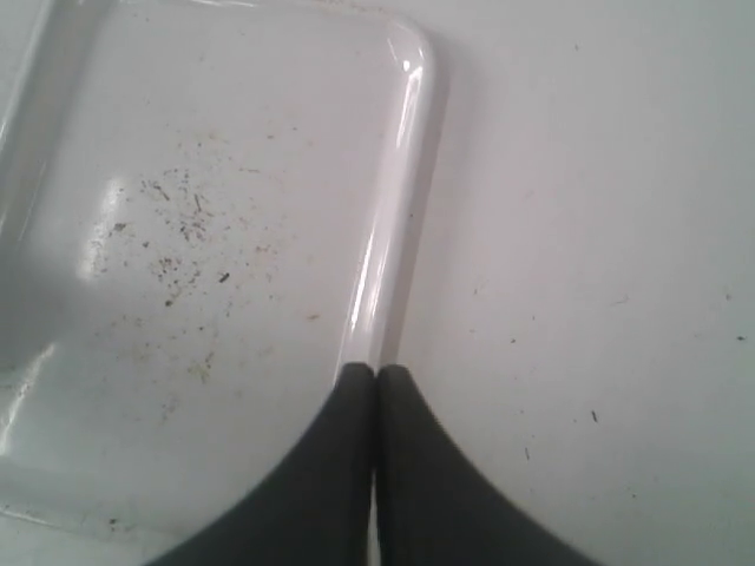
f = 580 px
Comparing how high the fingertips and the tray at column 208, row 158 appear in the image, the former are lower.
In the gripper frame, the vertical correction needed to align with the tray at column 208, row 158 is 2 centimetres up.
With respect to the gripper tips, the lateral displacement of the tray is 8 centimetres to the left.
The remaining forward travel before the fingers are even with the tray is 18 centimetres.
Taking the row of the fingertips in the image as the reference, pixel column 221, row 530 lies below it.
